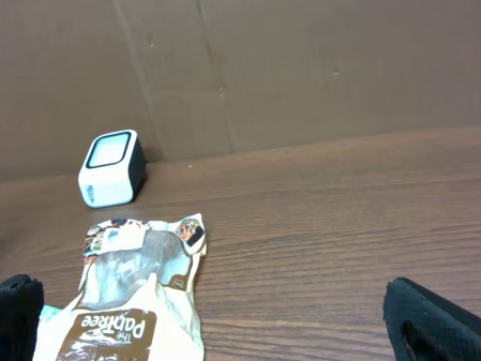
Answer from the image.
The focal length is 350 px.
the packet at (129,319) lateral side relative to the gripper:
Left
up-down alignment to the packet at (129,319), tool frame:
Down 0.16 meters
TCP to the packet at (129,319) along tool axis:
0.14 meters
